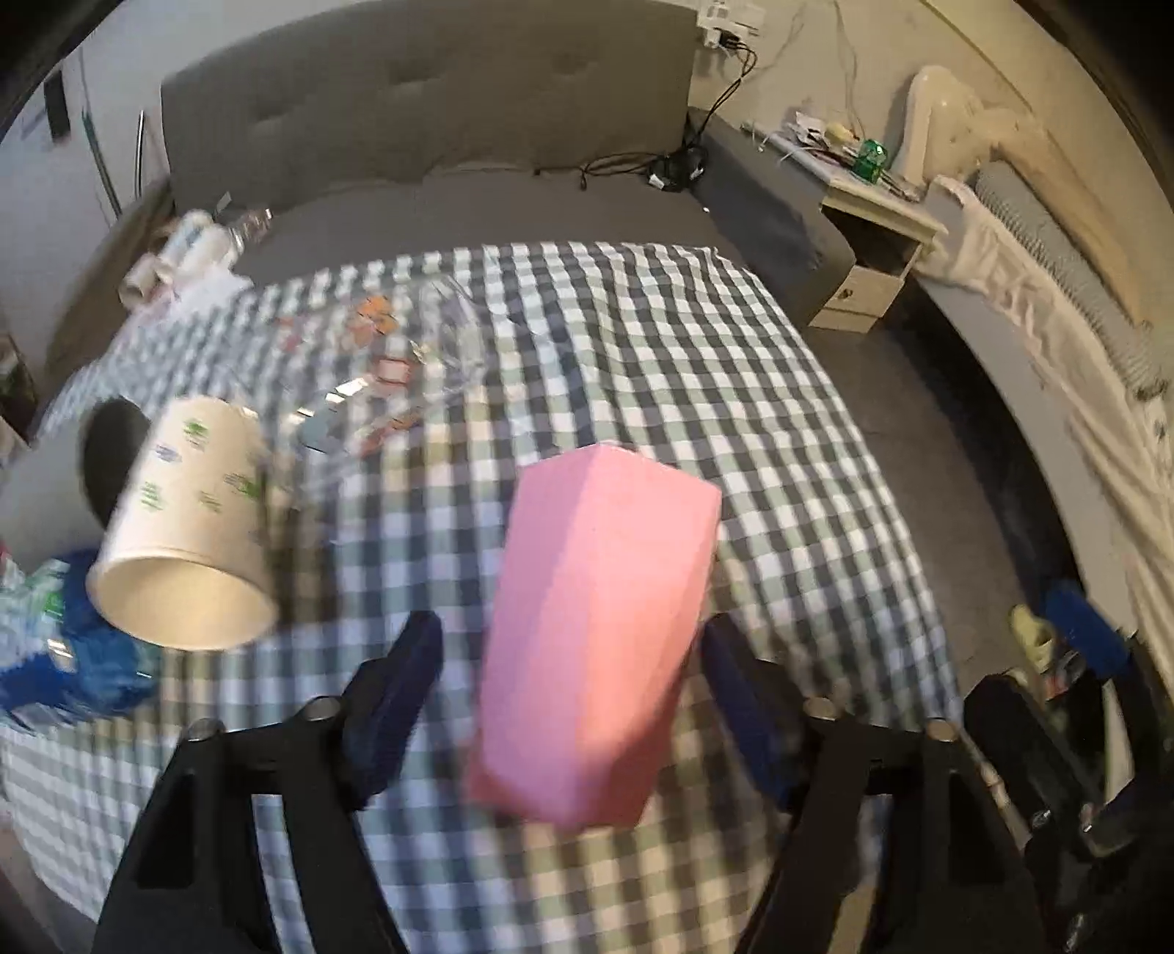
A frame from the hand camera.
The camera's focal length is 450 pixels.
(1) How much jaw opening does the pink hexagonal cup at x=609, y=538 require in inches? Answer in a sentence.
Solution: My estimate is 2.0 inches.
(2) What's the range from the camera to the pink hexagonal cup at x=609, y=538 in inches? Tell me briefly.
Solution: Roughly 4.3 inches from the viewpoint.
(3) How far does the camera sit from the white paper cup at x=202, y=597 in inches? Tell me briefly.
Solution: Roughly 5.3 inches.
